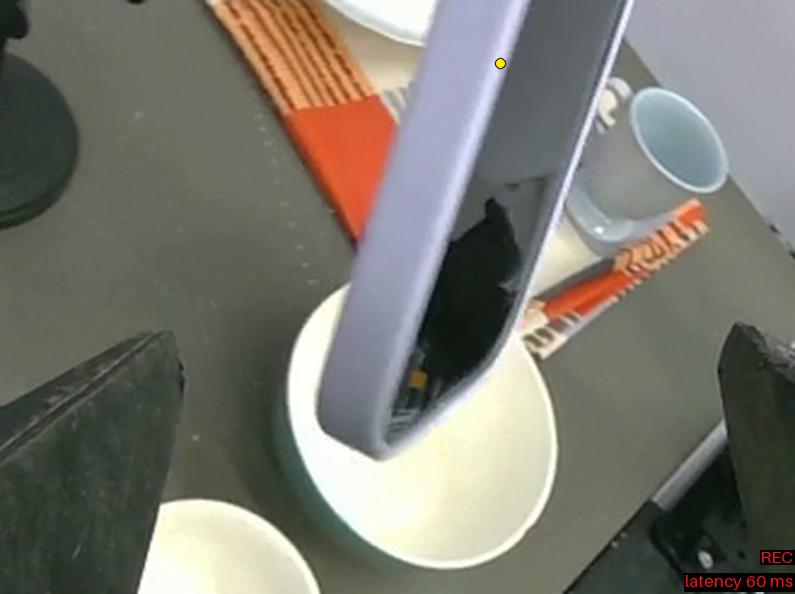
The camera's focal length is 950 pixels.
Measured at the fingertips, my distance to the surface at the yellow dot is 4.7 cm.
